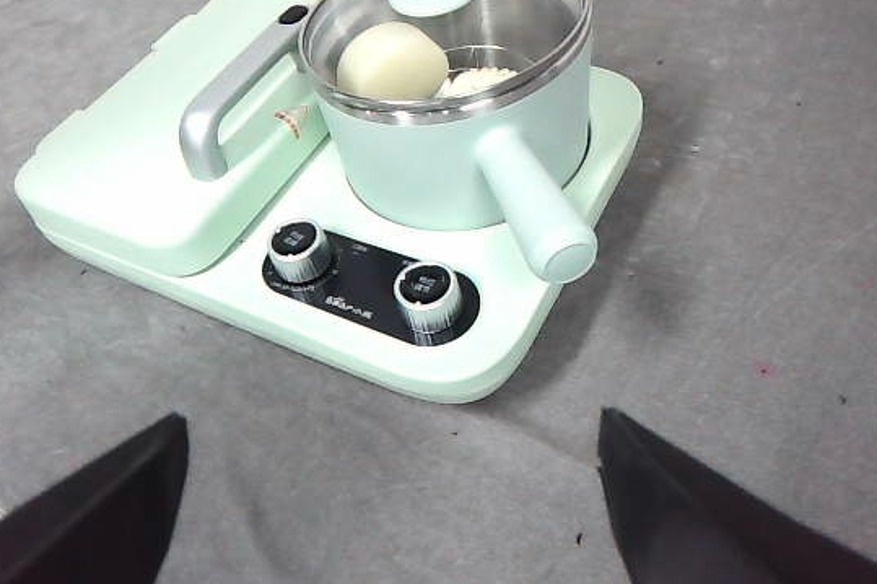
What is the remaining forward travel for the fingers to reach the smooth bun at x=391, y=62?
About 32.9 cm.
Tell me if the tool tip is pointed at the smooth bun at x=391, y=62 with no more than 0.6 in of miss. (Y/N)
N
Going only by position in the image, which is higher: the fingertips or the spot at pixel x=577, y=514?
The fingertips.
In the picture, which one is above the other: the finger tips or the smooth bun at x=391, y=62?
The smooth bun at x=391, y=62.
